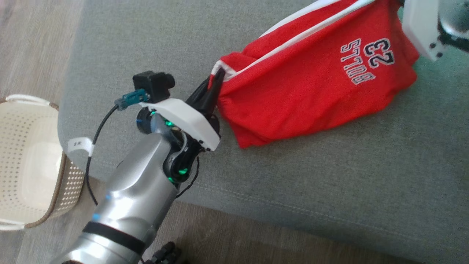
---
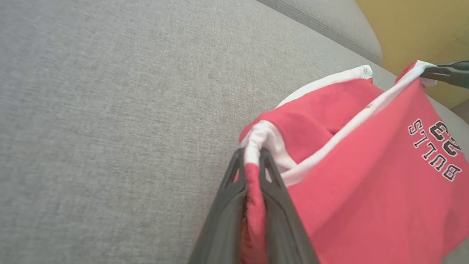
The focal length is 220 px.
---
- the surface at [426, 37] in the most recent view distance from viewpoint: 523 millimeters
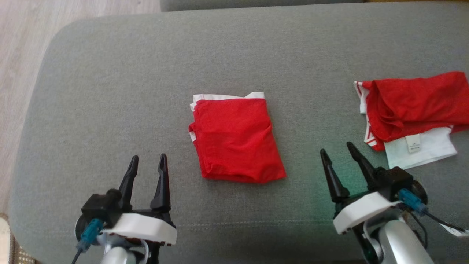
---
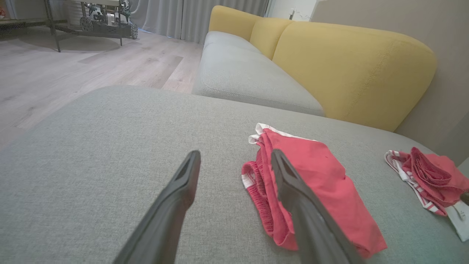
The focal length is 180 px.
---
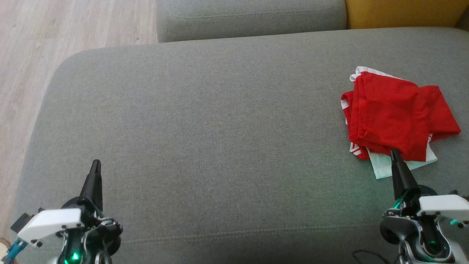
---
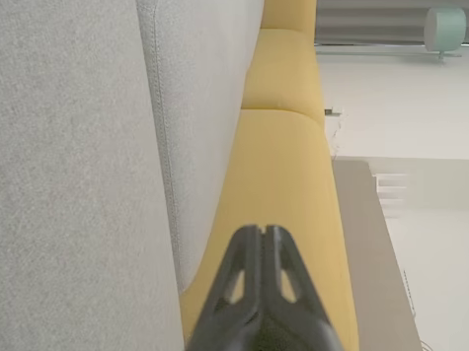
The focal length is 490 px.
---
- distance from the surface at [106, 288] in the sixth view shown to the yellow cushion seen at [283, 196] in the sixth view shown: 896 millimeters
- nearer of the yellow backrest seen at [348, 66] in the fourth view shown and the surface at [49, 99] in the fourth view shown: The yellow backrest seen at [348, 66] in the fourth view shown
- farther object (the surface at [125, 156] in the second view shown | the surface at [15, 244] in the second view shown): The surface at [125, 156] in the second view shown
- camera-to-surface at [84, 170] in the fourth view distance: 212 millimeters
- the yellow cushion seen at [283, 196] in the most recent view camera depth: 1209 millimeters
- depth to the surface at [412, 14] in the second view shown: 568 millimeters
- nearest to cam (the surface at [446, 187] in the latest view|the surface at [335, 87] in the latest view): The surface at [446, 187] in the latest view
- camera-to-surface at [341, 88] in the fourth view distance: 734 millimeters
